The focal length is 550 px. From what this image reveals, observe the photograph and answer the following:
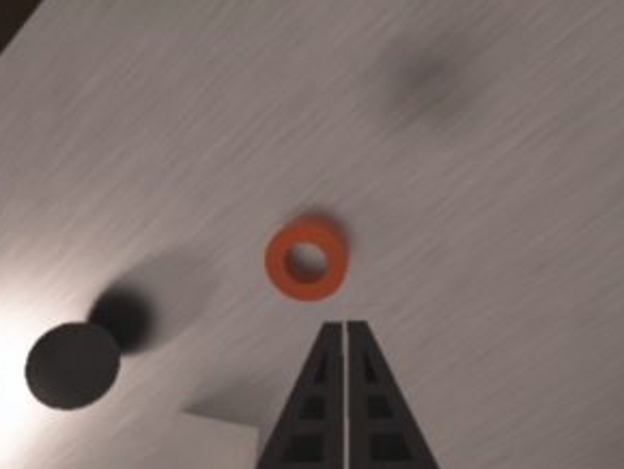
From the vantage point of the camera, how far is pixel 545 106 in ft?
1.112

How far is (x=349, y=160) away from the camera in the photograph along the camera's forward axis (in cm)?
37.7

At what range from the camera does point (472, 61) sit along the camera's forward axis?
1.110 ft

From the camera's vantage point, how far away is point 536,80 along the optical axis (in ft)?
1.098

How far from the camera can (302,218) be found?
39.3 cm

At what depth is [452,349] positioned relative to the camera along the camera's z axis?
16.22 inches

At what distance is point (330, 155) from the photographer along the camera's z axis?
37.8 centimetres

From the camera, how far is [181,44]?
371mm
